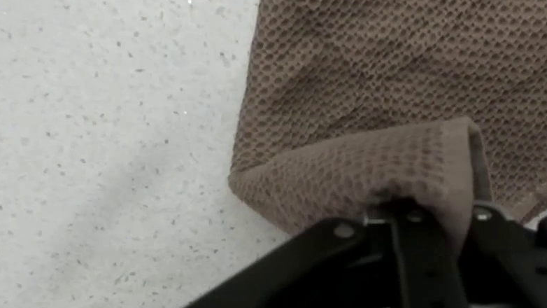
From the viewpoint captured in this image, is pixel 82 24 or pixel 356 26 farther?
pixel 82 24

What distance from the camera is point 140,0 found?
0.844ft

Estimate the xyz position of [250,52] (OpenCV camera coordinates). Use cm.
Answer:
(-1.1, -5.0, 25.5)

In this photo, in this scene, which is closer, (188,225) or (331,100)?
(331,100)

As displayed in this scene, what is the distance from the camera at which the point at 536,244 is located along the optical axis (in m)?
0.12

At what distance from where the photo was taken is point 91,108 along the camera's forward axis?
0.28m

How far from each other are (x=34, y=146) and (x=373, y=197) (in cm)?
20.9

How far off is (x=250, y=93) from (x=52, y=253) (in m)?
0.15

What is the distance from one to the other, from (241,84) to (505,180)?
149mm

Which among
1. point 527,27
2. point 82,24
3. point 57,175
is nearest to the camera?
point 527,27

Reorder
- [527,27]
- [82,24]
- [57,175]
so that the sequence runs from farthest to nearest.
1. [57,175]
2. [82,24]
3. [527,27]

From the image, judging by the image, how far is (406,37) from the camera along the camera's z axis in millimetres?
243

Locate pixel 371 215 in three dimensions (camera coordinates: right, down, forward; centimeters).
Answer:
(2.6, 1.6, 13.2)

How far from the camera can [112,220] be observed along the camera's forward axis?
29.3cm

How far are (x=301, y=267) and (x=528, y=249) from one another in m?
0.05

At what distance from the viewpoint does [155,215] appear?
0.953 ft

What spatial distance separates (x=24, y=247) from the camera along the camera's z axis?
301 millimetres

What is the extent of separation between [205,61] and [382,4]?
0.306 feet

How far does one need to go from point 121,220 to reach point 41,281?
0.197 feet

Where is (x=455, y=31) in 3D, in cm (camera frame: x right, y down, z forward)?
(8.9, -6.0, 24.1)

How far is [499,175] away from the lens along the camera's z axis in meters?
0.26

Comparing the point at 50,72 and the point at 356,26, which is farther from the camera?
the point at 50,72

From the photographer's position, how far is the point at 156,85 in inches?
10.60
